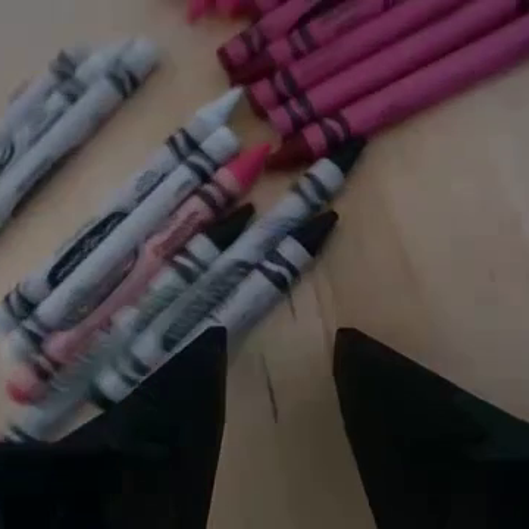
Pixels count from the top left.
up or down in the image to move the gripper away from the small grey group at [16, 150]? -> down
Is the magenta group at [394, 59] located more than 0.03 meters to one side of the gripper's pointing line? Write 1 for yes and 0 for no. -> 1
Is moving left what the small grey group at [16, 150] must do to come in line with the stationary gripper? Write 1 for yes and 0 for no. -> 0
